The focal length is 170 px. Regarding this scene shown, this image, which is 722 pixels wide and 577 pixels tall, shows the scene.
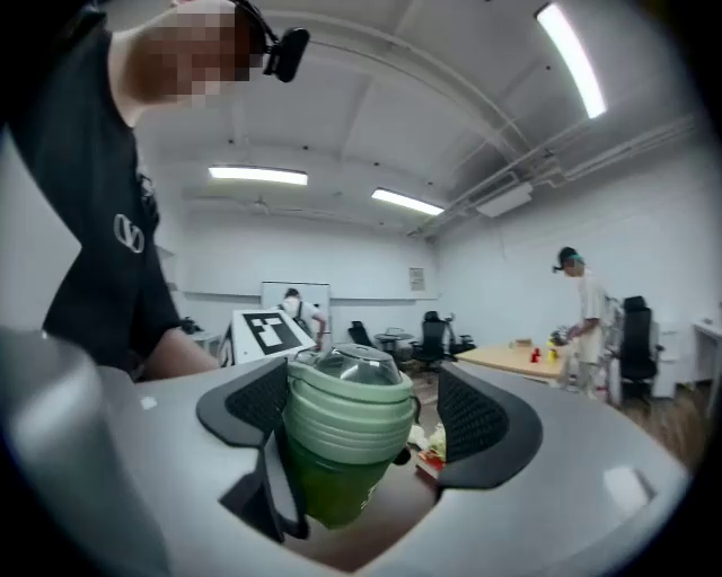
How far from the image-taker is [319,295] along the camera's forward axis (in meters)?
3.193

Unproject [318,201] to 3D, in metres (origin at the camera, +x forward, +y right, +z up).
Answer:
(3.162, -0.811, 1.616)

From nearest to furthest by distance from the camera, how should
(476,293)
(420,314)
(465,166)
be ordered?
(465,166)
(476,293)
(420,314)

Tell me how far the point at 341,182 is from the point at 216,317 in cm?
332.0

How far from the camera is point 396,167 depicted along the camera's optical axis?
8.046 feet

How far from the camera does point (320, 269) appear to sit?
10.947 ft

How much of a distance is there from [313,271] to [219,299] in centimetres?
185.7

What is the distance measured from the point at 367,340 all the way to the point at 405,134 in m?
3.506

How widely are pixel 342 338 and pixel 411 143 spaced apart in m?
3.585

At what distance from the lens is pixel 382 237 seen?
155.69 inches

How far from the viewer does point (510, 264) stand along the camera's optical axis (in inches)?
98.38

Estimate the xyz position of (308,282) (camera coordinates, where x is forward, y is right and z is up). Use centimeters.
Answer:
(322.3, -98.6, -0.7)

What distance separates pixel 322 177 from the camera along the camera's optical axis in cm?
259.9

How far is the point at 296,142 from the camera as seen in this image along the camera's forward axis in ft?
6.305

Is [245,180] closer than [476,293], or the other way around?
[245,180]

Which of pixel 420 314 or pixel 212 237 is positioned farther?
pixel 420 314

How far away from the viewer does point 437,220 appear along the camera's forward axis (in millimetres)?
3421

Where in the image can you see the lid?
(344, 407)
